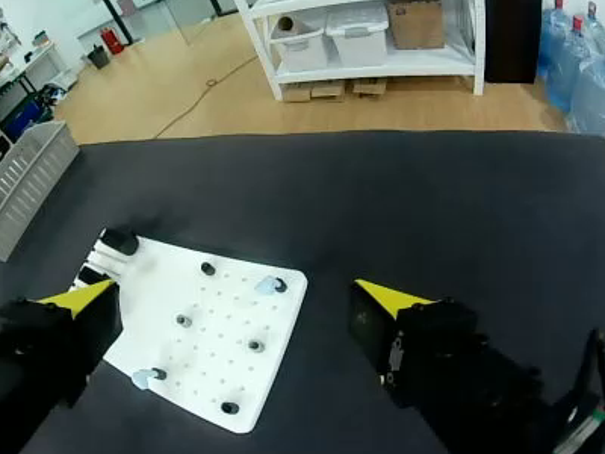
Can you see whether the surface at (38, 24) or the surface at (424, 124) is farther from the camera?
surface at (38, 24)
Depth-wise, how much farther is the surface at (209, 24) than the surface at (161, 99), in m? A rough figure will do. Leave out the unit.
0.7
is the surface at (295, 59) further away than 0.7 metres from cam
Yes
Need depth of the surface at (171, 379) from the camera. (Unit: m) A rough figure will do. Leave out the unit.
0.3
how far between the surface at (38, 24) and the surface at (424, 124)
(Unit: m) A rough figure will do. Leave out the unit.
4.8
